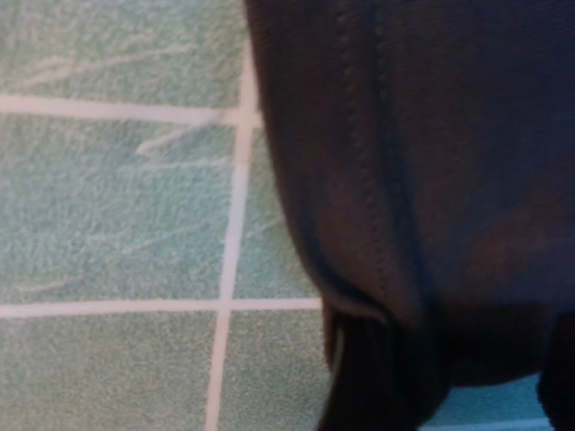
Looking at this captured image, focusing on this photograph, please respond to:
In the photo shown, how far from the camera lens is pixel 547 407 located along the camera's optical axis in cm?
12.1

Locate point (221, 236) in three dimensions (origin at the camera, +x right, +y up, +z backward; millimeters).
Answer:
(-12, -4, -100)

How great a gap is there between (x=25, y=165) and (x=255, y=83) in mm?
39

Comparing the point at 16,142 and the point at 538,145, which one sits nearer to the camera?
the point at 16,142

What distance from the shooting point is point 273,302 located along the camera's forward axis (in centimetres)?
11.0

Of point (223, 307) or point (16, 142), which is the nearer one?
point (16, 142)

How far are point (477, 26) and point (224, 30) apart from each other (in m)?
0.042

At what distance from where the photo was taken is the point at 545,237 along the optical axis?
4.47 inches

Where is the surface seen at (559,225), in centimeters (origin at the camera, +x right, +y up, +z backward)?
(5.5, -0.2, -11.3)

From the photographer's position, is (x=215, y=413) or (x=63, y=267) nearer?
(x=63, y=267)

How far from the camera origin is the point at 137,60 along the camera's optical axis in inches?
3.23

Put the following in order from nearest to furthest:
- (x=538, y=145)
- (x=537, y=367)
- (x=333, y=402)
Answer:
(x=333, y=402)
(x=538, y=145)
(x=537, y=367)

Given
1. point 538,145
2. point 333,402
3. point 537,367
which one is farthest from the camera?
point 537,367

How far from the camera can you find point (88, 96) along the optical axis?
8.2 centimetres

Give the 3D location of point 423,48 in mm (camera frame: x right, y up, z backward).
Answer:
(22, 28, -91)

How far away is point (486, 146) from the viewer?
0.334ft

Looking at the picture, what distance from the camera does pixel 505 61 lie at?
0.312 ft

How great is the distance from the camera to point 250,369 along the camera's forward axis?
117mm

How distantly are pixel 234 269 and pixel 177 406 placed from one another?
0.037 metres

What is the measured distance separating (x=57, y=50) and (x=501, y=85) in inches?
2.88

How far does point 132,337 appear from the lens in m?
0.105

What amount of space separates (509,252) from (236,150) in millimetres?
60
